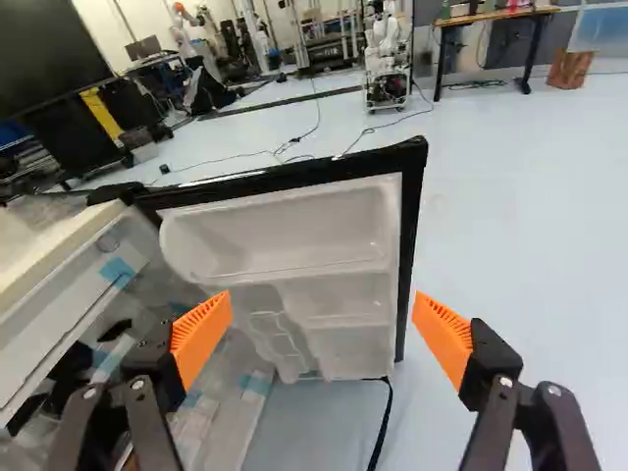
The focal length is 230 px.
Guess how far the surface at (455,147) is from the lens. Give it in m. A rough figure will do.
Estimated at 1.93 metres.
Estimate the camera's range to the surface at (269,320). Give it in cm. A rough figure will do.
It's 54 centimetres away.
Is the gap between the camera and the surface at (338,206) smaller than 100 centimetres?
Yes
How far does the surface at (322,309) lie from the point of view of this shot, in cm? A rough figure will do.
About 53 centimetres from the camera.
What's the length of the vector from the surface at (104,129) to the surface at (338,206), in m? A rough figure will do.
Around 4.25 metres.
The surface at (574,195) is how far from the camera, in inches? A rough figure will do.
51 inches or so.
